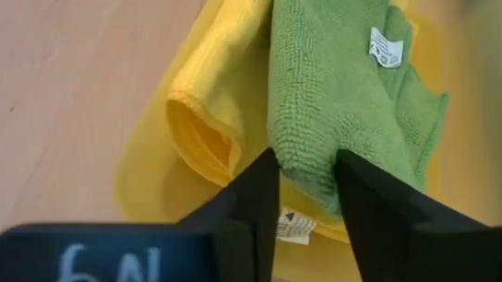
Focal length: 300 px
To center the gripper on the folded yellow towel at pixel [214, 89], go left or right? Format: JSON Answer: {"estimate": "left"}
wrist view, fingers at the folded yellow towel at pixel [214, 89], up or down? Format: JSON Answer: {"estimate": "up"}
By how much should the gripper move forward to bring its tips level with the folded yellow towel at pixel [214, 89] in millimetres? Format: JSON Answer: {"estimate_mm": 8}
